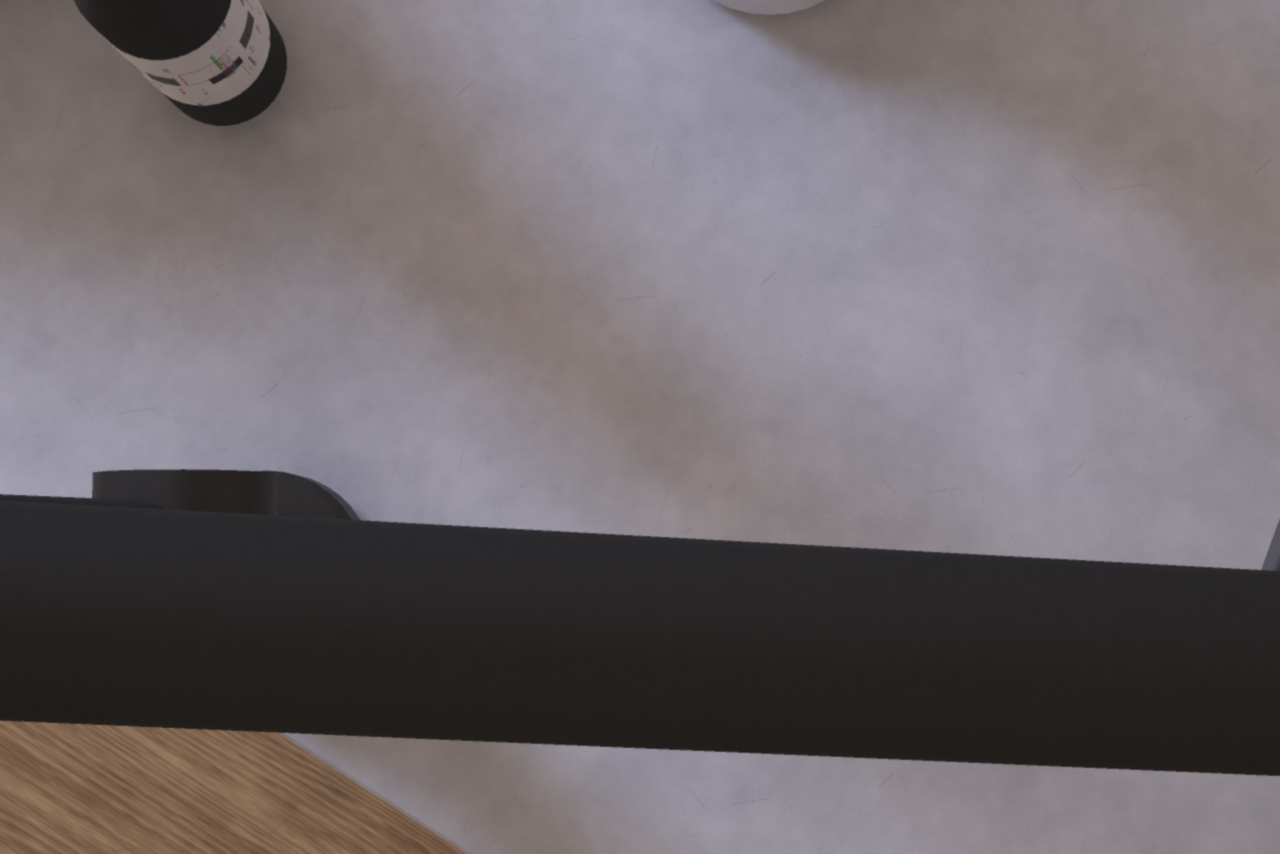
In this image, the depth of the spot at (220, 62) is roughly 30.6 inches.
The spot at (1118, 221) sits 33.8 inches from the camera.
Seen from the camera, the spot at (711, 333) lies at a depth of 33.7 inches.
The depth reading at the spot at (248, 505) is 25.9 inches.
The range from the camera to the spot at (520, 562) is 17.0 inches.
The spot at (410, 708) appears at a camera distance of 16.8 inches.
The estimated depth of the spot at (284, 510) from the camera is 32.1 inches.
